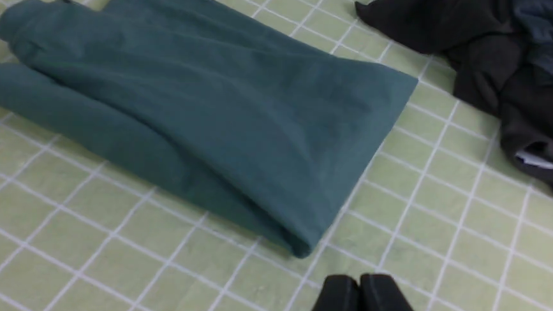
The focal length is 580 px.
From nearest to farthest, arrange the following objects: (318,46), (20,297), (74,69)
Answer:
(20,297)
(74,69)
(318,46)

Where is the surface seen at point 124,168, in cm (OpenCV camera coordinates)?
(-12.4, 1.1, 49.4)

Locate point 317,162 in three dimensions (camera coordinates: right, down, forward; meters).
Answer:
(0.033, 0.006, 0.461)

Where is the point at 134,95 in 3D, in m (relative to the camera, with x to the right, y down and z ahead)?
(-0.119, -0.050, 0.508)

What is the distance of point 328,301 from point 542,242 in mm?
448

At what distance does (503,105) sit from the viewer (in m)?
0.572

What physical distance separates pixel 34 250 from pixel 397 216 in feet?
0.936

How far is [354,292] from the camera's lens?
0.103 metres

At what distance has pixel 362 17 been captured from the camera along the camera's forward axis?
661 millimetres

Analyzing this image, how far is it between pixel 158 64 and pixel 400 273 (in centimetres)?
28.9

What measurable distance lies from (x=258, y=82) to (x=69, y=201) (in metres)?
0.190

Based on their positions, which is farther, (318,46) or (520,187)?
(318,46)

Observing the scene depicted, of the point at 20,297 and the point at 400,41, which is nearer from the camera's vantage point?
the point at 20,297

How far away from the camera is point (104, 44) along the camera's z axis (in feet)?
1.843

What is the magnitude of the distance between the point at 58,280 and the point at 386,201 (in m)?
0.264

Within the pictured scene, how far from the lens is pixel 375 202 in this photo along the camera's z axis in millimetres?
498

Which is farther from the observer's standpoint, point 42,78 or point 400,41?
point 400,41

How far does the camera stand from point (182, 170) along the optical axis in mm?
479

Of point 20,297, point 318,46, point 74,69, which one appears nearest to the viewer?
point 20,297

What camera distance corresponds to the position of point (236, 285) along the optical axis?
437 millimetres

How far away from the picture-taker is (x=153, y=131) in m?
0.487

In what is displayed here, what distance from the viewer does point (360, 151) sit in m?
0.478

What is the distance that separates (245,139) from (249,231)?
0.241ft
